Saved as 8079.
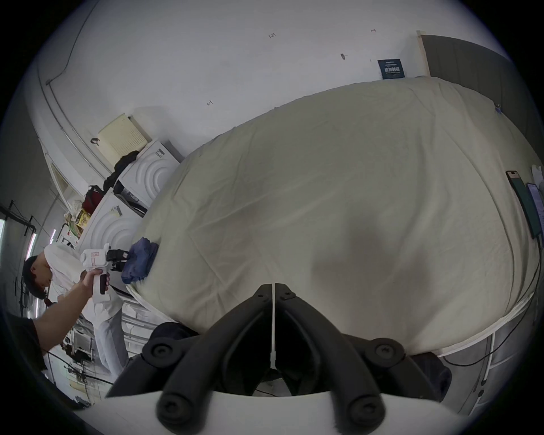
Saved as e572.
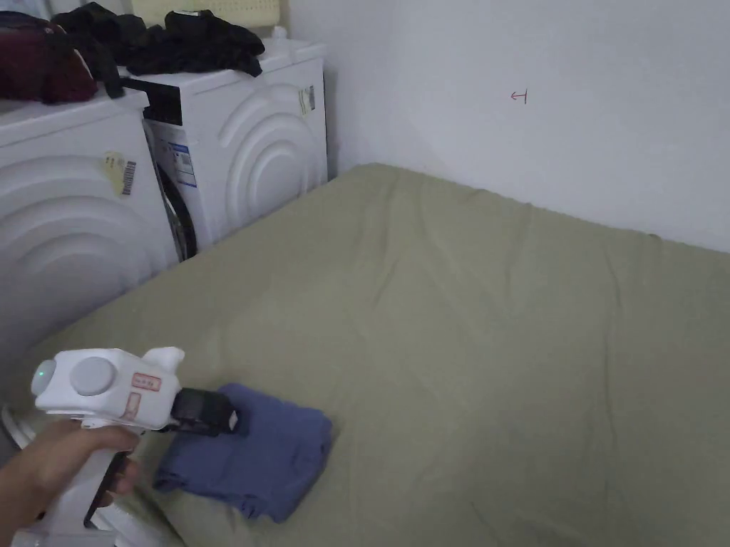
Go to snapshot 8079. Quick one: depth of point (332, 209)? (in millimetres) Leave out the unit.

254

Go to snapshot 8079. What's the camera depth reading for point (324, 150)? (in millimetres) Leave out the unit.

357

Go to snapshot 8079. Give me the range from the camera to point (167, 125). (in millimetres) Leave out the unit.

1137

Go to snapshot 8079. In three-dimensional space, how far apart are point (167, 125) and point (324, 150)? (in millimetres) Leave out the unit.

1519

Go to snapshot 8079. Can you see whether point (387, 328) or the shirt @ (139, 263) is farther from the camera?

shirt @ (139, 263)

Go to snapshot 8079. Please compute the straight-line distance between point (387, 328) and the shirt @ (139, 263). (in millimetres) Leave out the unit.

684

